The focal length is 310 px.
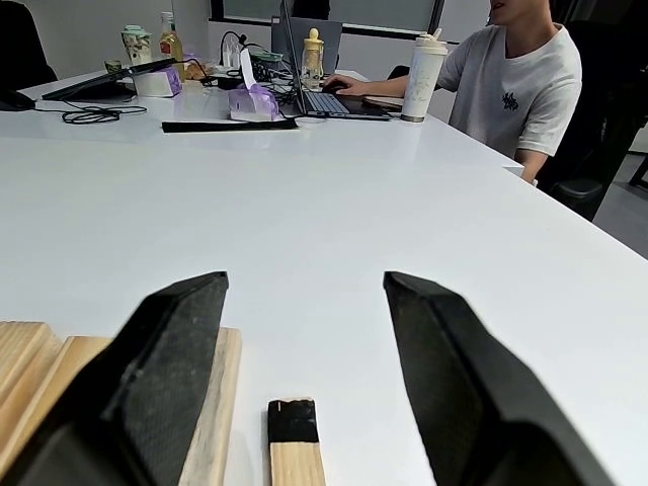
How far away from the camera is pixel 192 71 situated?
975 millimetres

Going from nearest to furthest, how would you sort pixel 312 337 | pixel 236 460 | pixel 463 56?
pixel 236 460 < pixel 312 337 < pixel 463 56

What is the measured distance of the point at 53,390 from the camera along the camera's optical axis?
0.145 metres

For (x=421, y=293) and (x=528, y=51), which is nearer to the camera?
(x=421, y=293)

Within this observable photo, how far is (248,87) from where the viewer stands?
2.139 feet

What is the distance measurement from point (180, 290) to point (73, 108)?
0.794m

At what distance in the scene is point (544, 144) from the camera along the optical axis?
847mm

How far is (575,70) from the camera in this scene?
2.664ft

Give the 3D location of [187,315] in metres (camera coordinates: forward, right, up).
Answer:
(0.073, -0.031, -0.013)

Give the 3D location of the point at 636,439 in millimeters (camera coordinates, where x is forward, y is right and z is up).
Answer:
(168, 180, -101)

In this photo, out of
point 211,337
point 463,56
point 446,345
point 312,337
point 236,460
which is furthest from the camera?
point 463,56

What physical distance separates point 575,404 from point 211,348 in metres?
0.219

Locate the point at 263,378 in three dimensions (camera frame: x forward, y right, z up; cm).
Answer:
(18.2, -3.2, -6.9)

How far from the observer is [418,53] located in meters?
0.783

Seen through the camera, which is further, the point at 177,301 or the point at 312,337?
the point at 312,337

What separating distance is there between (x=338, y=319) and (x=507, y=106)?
97.7cm

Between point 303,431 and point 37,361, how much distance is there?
14.1cm

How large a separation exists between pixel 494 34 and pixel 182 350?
3.932 feet

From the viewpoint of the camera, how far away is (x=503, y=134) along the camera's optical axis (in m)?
0.906

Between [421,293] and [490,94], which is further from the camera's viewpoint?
[490,94]

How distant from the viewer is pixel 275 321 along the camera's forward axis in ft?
0.722

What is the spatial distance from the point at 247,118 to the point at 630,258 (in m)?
0.674

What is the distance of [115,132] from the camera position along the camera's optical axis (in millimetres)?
528
